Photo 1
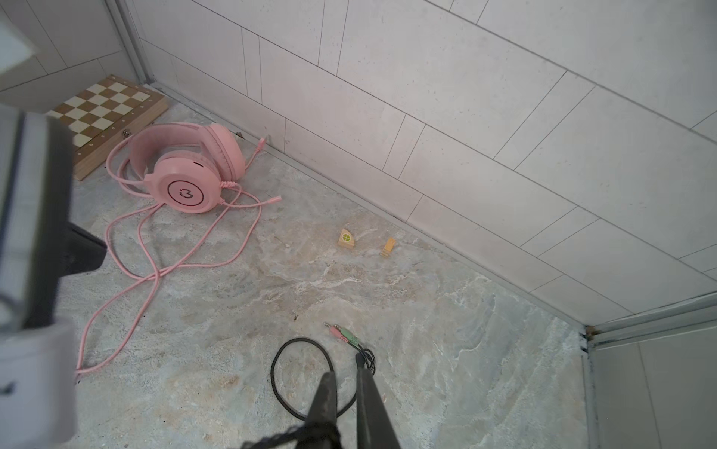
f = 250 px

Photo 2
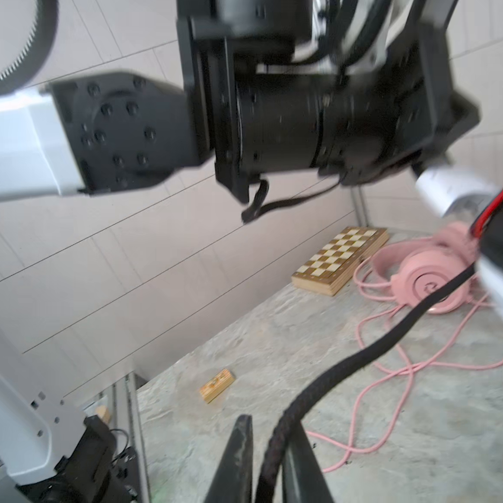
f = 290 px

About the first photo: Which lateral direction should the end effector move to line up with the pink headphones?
left
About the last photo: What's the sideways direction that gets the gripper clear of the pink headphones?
left
